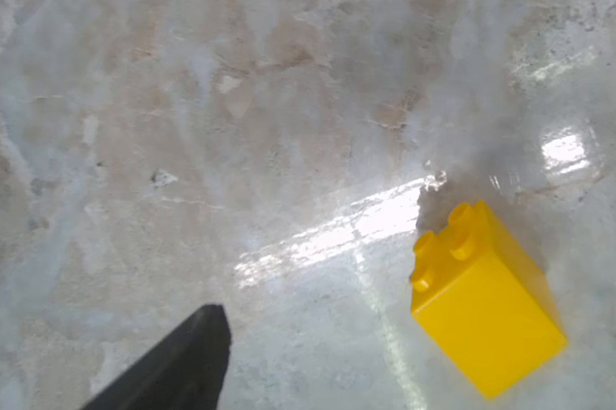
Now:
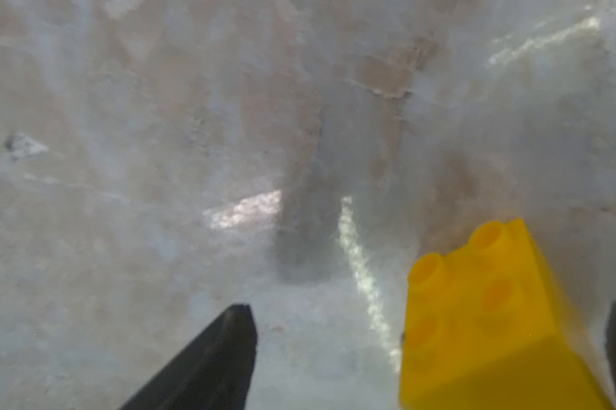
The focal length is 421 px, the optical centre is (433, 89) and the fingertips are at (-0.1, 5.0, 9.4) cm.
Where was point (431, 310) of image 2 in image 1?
[425, 262]
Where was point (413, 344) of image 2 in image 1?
[415, 283]
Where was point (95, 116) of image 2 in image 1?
[209, 155]
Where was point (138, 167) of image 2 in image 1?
[234, 187]
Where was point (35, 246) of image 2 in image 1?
[164, 247]
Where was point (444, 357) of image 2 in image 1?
[433, 281]
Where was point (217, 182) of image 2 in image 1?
[285, 193]
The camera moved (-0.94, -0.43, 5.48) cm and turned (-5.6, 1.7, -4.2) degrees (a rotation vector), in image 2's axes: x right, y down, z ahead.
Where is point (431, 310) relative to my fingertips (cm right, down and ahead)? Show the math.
Same point in image 1: (425, 262)
Lens distortion: small
Without the rotation = (425, 262) rotated by (5.6, -1.7, 4.2) degrees = (402, 214)
Disparity in y = 214 - 310 = -96 px
Pixels from centre = 214 - 89 = 125 px
Depth = (focal length * move down - pixels from centre * move ahead) / disparity = (421 * (-0.43) - 125 * 5.48) / (-96) = (-181.03 - 685) / (-96) = -866.03 / (-96) = 9.0 cm
Right of the camera ≈ 0.0 cm
Down from the camera ≈ 4.4 cm
Offset = (right, down, depth) - fingertips = (0.0, 4.4, 9.0) - (-0.1, 5.0, 9.4) = (0.1, -0.6, -0.4) cm
Between the fingers? yes
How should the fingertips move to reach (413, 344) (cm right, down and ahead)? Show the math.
Same point in image 1: (415, 283)
Lens distortion: small
Without the rotation = (415, 283) rotated by (5.6, -1.7, 4.2) degrees = (391, 233)
Disparity in y = 233 - 344 = -111 px
Pixels from centre = 233 - 89 = 144 px
Depth = (focal length * move down - pixels from centre * move ahead) / disparity = (421 * (-0.43) - 144 * 5.48) / (-111) = (-181.03 - 789.12) / (-111) = -970.15 / (-111) = 8.7 cm
Right of the camera ≈ -0.4 cm
Down from the camera ≈ 5.0 cm
Offset = (right, down, depth) - fingertips = (-0.4, 5.0, 8.7) - (-0.1, 5.0, 9.4) = (-0.3, 0.0, -0.7) cm
Between the fingers? yes
